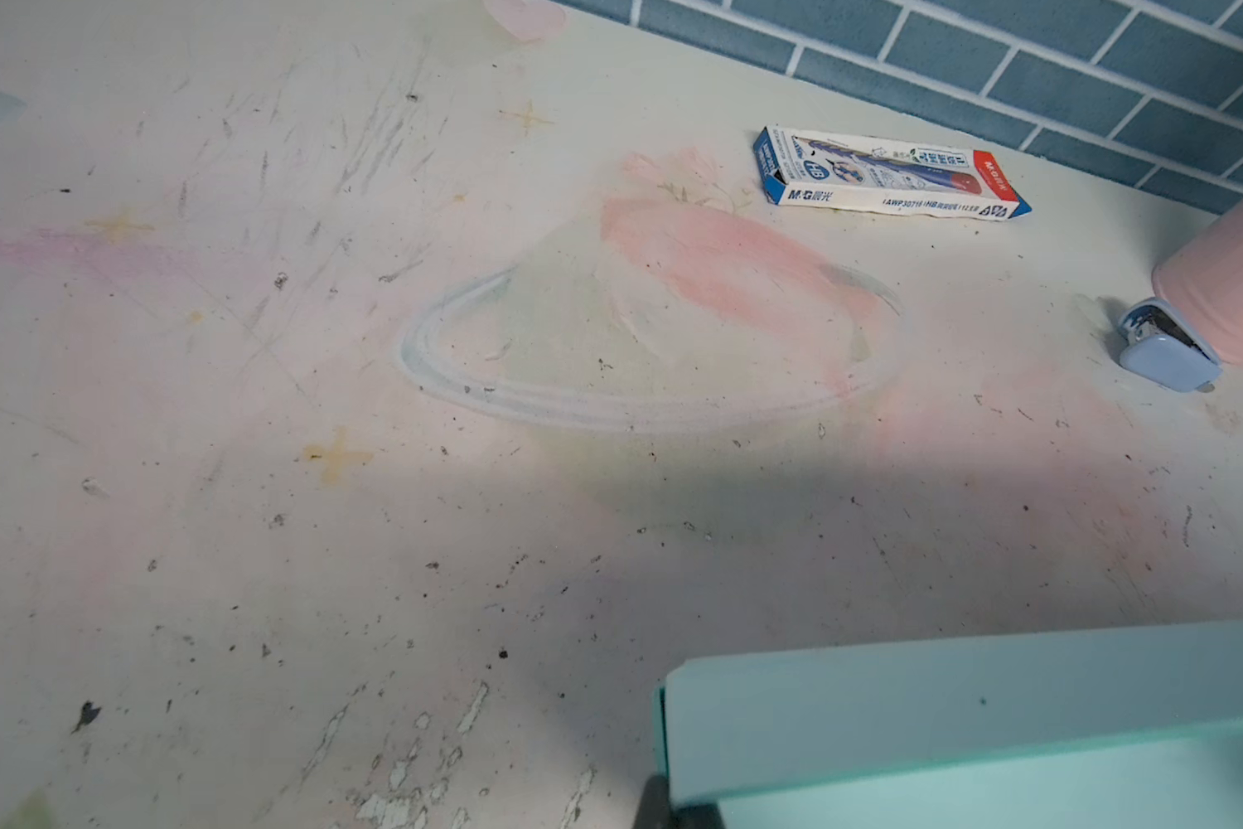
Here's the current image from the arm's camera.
Q1. For the box at column 818, row 168, the stationary target, which direction must the small blue sharpener be moved horizontally in the image?
A1. Left.

Q2. Relative to where the box at column 818, row 168 is in the frame, is the small blue sharpener up or down?
A2. Down.

Q3. Is the small blue sharpener less than 4 inches wide from edge to edge? (Y/N)
A3. Y.

